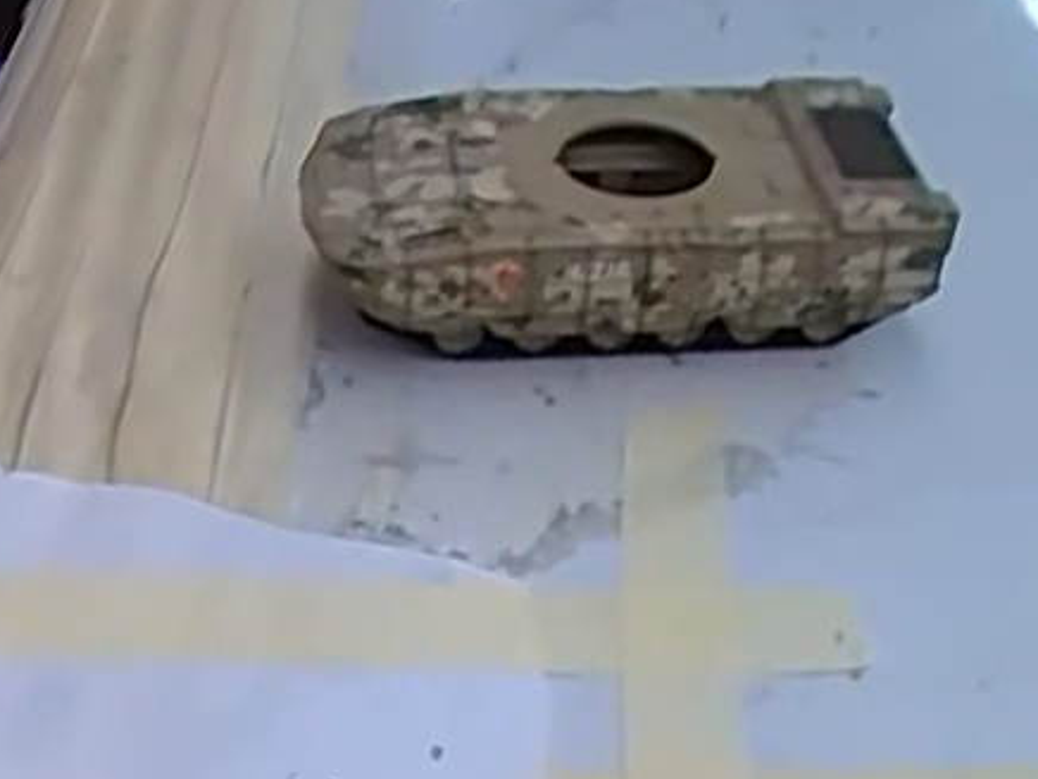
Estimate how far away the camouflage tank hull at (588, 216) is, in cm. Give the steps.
Edges: (308, 233), (956, 207)
Physical size ≈ 10.7 cm
Size in the image = √((956 - 308)² + (233 - 207)²) = 649 px
Focal length ≈ 1670 px
Depth = focal length × physical size / size in the image = 1670 × 10.7 / 649 = 27.5 cm
